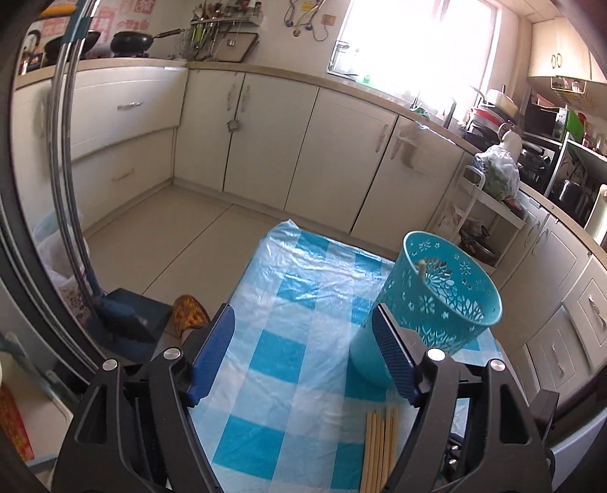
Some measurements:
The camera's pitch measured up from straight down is 54 deg.
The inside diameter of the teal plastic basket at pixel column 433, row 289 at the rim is 12.5 centimetres.
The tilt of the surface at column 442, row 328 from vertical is 5 deg.
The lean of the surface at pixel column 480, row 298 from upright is 4 deg.
